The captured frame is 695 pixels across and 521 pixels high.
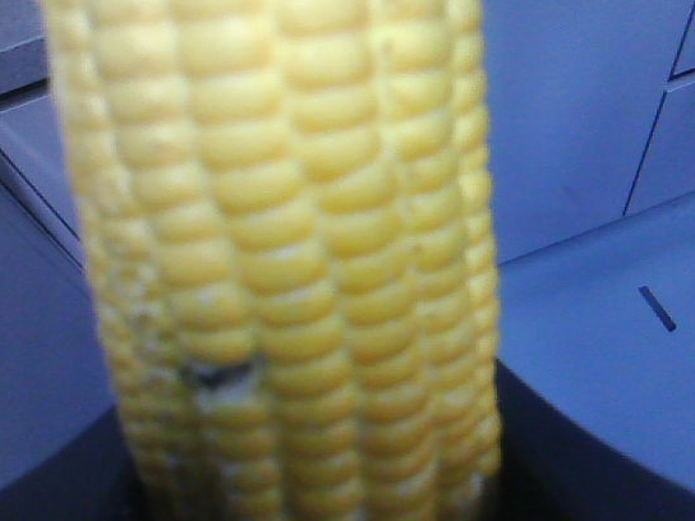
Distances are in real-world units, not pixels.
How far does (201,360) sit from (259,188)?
21 mm

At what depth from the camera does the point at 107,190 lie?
0.226 ft

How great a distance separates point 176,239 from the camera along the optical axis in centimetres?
6.7

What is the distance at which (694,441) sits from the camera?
110.6cm

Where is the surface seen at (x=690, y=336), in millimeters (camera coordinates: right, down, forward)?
(577, 127, 1113)

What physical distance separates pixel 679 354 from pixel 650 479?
1.156 meters

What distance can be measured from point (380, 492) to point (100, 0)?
6.4 centimetres

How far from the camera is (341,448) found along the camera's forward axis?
0.075 metres

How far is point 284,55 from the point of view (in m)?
0.060

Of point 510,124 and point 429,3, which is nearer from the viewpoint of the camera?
point 429,3

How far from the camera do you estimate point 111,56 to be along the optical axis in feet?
0.205

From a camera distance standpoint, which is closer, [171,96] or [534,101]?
[171,96]

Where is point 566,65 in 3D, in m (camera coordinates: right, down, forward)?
(0.274, -0.245, 0.796)

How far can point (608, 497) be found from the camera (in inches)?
2.85

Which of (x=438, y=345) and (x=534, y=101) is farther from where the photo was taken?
(x=534, y=101)

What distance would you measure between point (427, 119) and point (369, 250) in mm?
16

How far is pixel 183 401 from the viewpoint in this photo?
74 millimetres

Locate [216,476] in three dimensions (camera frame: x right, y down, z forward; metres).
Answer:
(-0.016, 0.026, 0.079)

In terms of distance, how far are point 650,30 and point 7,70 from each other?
0.721 meters

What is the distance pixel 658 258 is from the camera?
120.3 cm
